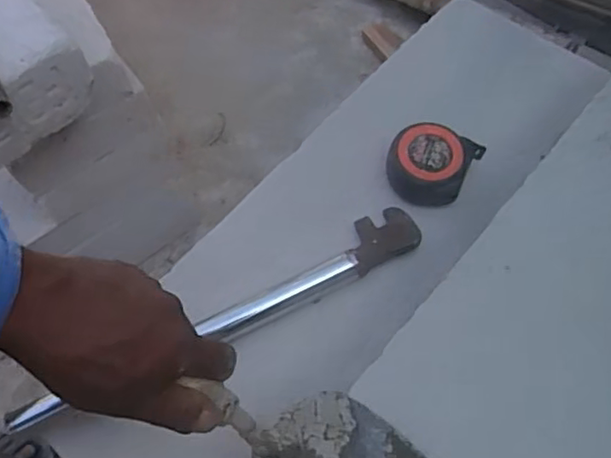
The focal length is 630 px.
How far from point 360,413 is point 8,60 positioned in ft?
1.551

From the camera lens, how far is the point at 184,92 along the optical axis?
4.138ft

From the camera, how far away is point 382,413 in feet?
1.298

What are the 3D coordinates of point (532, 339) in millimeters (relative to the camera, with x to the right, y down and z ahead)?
(154, 75, 424)

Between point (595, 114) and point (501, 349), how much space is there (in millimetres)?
207

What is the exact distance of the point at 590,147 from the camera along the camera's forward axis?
478mm

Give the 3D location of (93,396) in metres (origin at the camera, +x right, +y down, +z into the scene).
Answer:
(-0.112, 0.088, 0.330)

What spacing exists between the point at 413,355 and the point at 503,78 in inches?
13.46

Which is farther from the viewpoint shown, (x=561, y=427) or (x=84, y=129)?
(x=84, y=129)

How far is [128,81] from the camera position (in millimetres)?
792

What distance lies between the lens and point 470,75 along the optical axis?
0.633 m

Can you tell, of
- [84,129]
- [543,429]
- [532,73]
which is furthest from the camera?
[84,129]

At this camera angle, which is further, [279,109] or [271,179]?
[279,109]

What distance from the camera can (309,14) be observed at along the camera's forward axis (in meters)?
1.353

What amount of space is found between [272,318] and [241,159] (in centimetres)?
69.8

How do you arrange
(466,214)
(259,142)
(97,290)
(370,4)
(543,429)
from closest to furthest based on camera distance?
(97,290), (543,429), (466,214), (259,142), (370,4)

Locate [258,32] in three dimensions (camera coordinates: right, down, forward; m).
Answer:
(-0.103, -0.426, 1.359)

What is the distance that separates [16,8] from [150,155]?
0.299 m

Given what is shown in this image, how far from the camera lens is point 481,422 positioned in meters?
0.399

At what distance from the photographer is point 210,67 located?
4.294 ft

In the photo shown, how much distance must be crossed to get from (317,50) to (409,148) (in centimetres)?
82.1

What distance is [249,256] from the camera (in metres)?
0.574

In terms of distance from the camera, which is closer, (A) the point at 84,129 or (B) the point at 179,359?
(B) the point at 179,359
